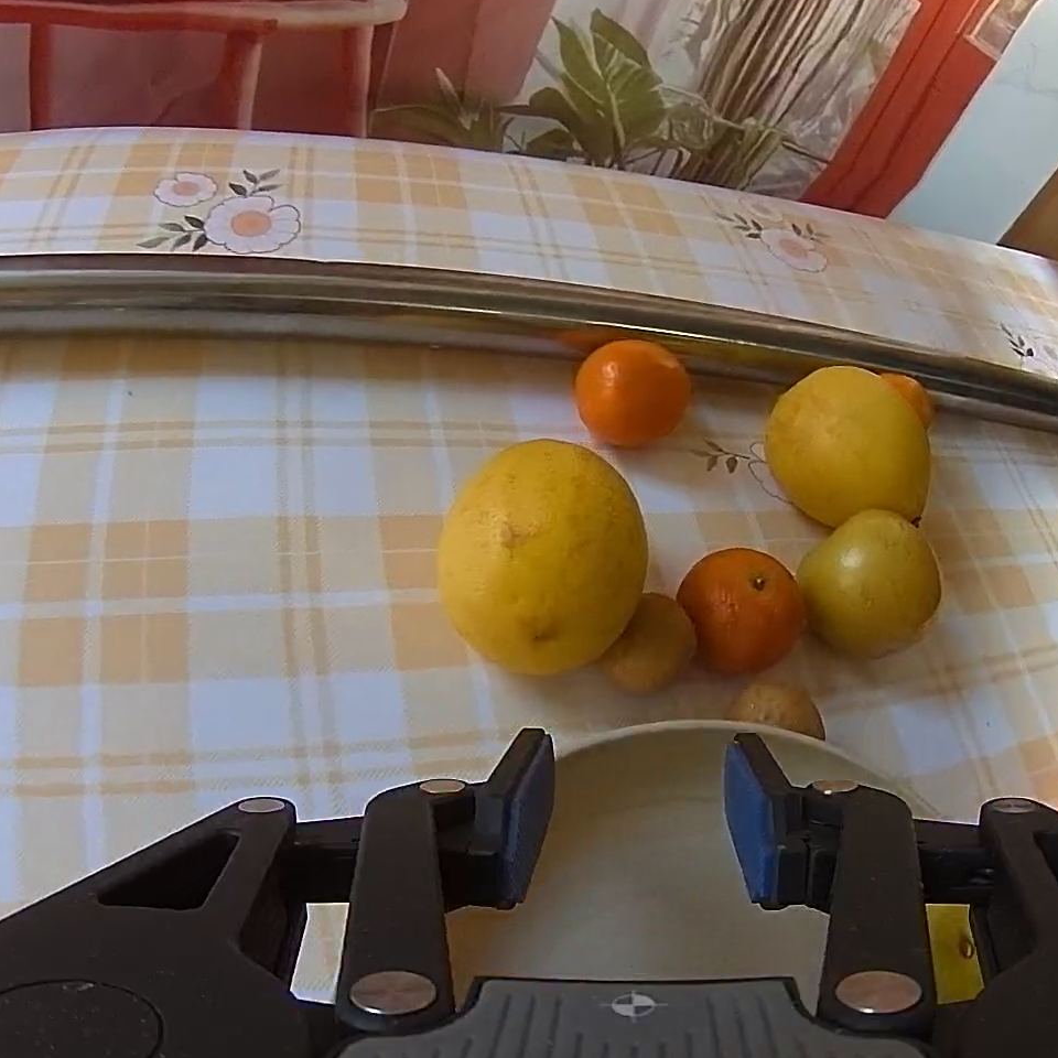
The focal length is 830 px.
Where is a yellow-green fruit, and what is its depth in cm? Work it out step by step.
Pixel: (542, 552)
Edge pixels: (491, 661), (595, 454)
Apparent span = sqrt((595 - 491)^2 + (661 - 454)^2) = 232 px
True span ≈ 5.7 cm
Depth = focal length * true span / apparent span = 830 * 5.7 / 232 = 20.4 cm
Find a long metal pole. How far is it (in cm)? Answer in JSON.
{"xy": [96, 294], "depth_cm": 20.8}
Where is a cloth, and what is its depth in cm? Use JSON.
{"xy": [84, 597], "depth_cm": 18.5}
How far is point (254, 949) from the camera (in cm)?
6.7
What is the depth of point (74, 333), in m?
0.216
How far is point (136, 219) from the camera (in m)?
0.259
